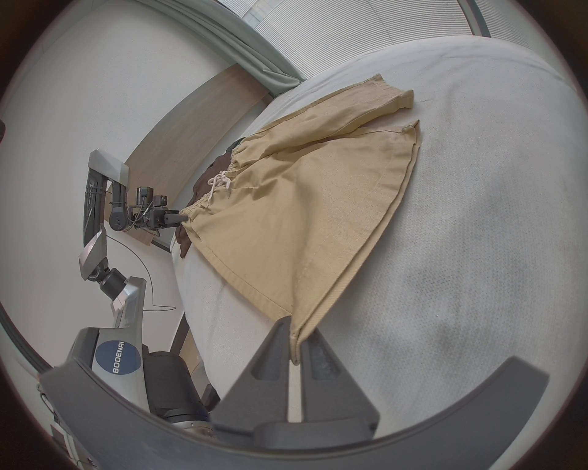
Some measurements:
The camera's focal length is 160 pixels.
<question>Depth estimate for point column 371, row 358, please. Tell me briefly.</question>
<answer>Maybe 78 mm.</answer>
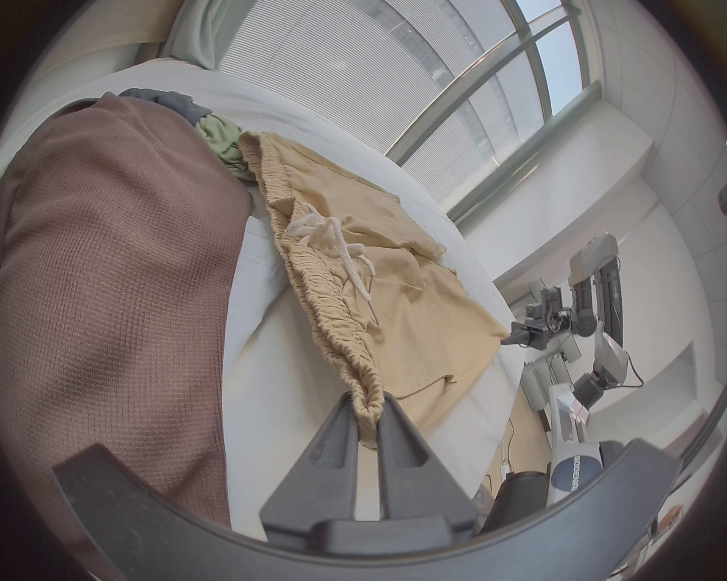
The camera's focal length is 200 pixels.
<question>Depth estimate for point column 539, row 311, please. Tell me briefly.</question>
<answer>Maybe 412 mm.</answer>
